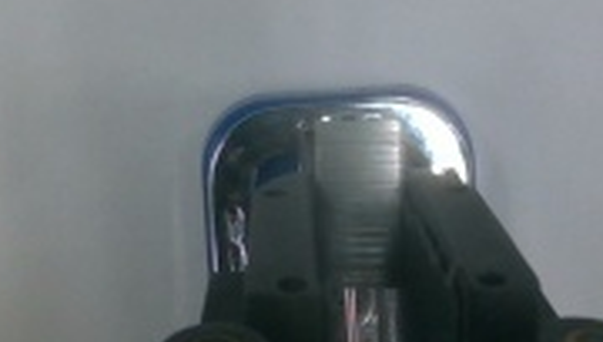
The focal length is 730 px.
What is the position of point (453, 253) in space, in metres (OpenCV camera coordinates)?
(0.017, 0.009, 0.081)

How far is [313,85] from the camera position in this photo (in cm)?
16.2

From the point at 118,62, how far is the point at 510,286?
115 millimetres

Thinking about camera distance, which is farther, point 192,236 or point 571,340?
point 192,236

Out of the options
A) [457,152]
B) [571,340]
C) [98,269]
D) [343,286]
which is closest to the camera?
[571,340]

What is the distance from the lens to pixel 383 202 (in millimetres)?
103

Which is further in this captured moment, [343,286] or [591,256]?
[591,256]

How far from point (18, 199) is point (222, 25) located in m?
0.061

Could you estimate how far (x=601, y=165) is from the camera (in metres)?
0.160

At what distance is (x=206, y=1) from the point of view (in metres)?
0.163

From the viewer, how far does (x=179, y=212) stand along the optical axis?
0.535 ft

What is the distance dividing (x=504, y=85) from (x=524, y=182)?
22 mm

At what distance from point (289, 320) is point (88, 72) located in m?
0.108

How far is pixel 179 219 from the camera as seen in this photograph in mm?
163

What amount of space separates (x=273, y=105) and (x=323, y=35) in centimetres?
2.1

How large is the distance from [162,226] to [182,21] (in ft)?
0.151

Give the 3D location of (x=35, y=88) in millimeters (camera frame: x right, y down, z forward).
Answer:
(-60, -19, 164)

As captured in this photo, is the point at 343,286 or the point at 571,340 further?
the point at 343,286

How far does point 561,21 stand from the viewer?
0.527 feet

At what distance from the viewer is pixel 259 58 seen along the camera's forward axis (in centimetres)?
16.3

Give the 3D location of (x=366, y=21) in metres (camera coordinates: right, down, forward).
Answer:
(0.014, -0.033, 0.162)

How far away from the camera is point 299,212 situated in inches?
3.61

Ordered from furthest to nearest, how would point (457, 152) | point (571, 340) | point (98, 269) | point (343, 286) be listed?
point (98, 269) → point (457, 152) → point (343, 286) → point (571, 340)
